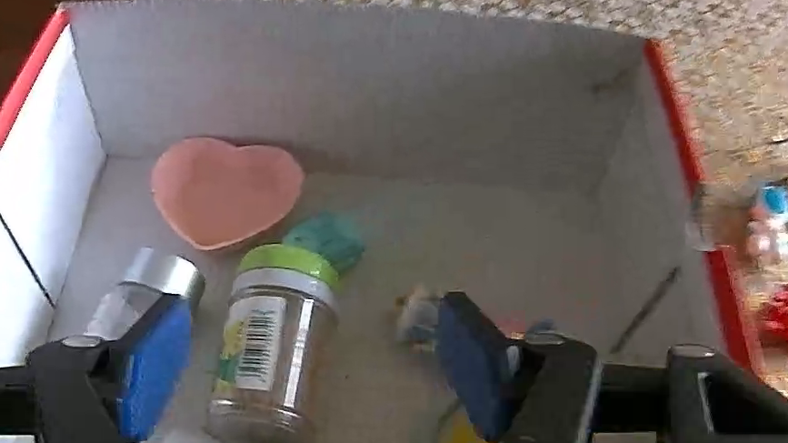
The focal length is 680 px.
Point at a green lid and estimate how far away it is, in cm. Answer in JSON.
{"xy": [299, 259], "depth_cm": 28.7}
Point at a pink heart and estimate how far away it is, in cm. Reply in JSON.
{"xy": [218, 193], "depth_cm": 34.0}
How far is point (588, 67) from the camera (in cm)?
30.0
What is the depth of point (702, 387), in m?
0.080
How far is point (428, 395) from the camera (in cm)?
28.6
